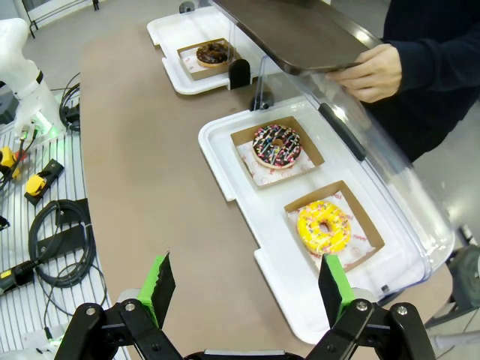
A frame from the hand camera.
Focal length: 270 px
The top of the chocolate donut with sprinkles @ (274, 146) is 4.4 cm above the work surface.
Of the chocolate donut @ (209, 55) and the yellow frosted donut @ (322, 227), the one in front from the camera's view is the yellow frosted donut.
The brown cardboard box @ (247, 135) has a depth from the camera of 53.4 cm.
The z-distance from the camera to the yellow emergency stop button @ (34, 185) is 62.0 cm.
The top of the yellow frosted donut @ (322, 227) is 4.3 cm above the work surface.
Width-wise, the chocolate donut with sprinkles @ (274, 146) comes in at 9.1 cm.
